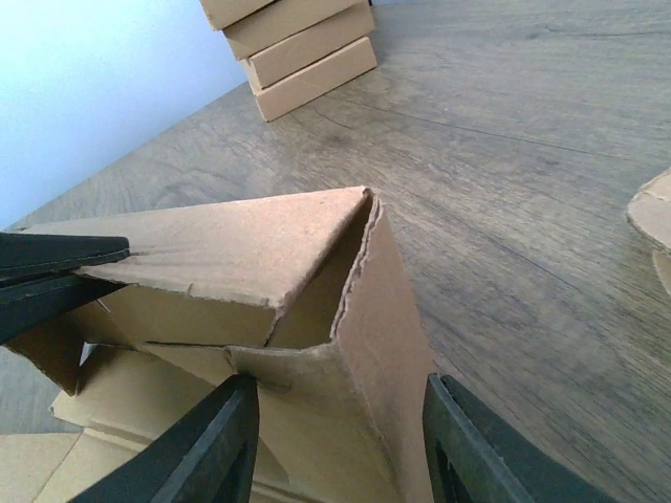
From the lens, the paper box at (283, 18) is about 38.7 centimeters away.
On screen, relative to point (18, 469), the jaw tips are higher.
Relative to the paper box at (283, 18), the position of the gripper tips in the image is lower.
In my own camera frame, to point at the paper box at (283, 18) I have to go up.
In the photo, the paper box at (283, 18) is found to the left of the gripper.
